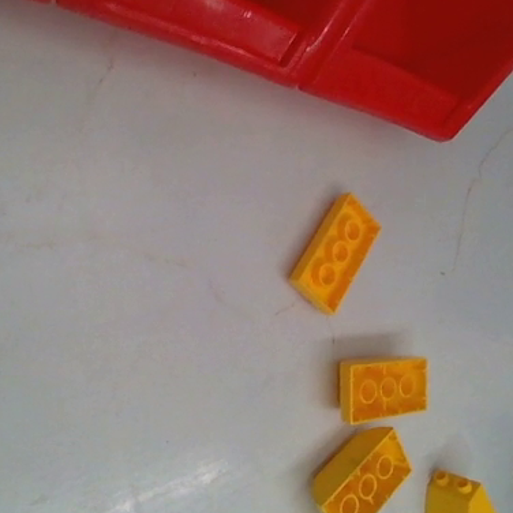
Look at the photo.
Is the gripper lined up with the studded orange-yellow block at 326,269 to within 0.03 meters? True or false?
Answer: false
Is the studded orange-yellow block at 326,269 beyond where the jaws end up after a 0.09 meters advance along their pointing direction? True or false?
Answer: true
